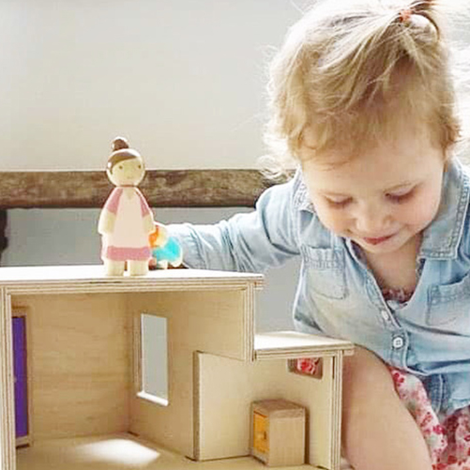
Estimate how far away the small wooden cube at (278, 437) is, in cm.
92.1
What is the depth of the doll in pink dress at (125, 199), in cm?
81.2
